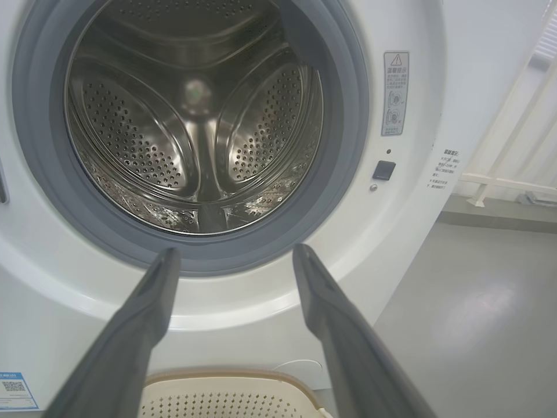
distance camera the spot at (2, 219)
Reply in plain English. 25 centimetres from the camera.
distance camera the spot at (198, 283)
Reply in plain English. Around 36 centimetres.
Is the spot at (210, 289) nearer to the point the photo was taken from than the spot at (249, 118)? Yes.
